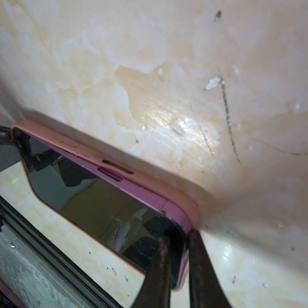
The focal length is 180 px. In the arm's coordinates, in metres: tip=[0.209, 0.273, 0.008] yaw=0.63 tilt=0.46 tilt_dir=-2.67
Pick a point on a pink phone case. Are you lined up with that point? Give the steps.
Pink phone case: at (180, 205)
Going straight down, the gripper lands at: (176, 241)
Gap right in the image ≈ -0.001 m
Gap up in the image ≈ 0.018 m
Image right, in the arm's axes = (cos(yaw), sin(yaw)) = (cos(0.63), sin(0.63)) = (0.808, 0.589)
Image up, in the arm's axes = (-sin(yaw), cos(yaw)) = (-0.589, 0.808)
Move = gap right × image right + gap up × image up = -0.001 × (0.808, 0.589) + 0.018 × (-0.589, 0.808) = (-0.011, 0.014) m
Goal = tip + move = (0.209, 0.273) + (-0.011, 0.014) = (0.198, 0.287) m
Distance to move = √((-0.011)² + 0.014²) = 0.018 m
Lined up (within 0.02 m)? 0.018 < 0.02, so yes
